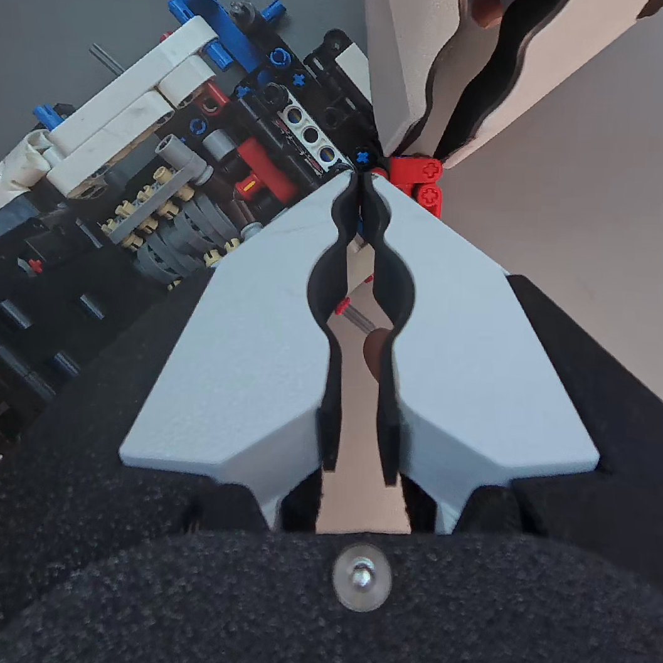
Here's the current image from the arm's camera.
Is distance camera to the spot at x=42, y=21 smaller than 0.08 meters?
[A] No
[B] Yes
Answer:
A
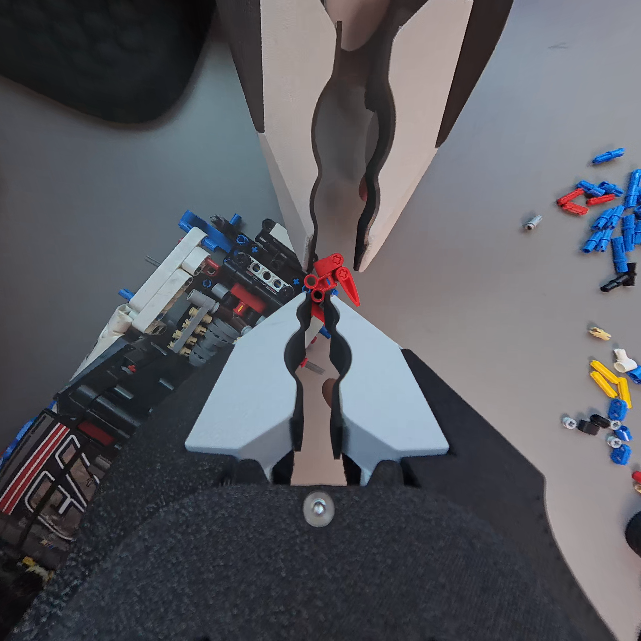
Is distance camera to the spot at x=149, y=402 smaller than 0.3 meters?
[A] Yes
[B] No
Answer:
A
